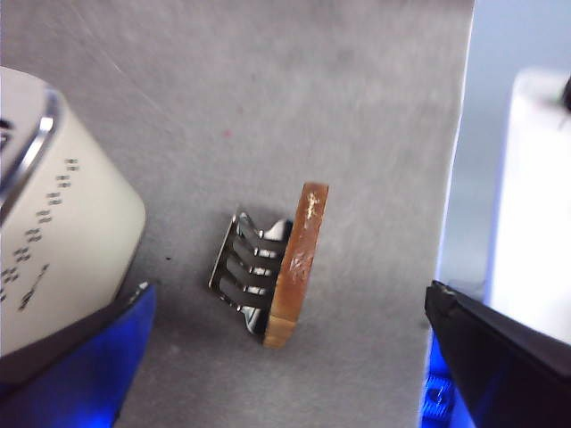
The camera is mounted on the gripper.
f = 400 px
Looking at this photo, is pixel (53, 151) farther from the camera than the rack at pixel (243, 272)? no
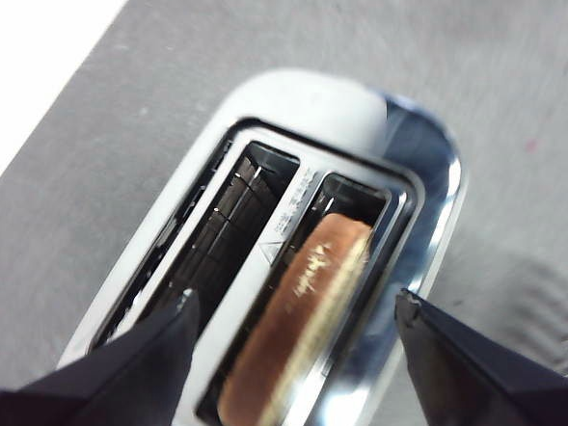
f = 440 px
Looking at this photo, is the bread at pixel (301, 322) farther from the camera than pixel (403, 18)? no
